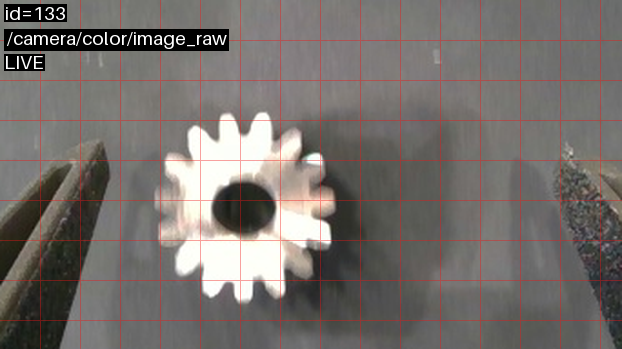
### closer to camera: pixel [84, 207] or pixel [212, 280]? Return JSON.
{"answer": "pixel [84, 207]"}

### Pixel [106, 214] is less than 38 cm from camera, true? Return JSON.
{"answer": true}

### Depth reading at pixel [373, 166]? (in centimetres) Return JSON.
{"answer_cm": 16.2}

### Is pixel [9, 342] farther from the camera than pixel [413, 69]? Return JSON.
{"answer": false}

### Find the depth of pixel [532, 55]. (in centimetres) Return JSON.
{"answer_cm": 16.1}

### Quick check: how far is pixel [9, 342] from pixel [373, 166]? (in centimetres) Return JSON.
{"answer_cm": 10.6}

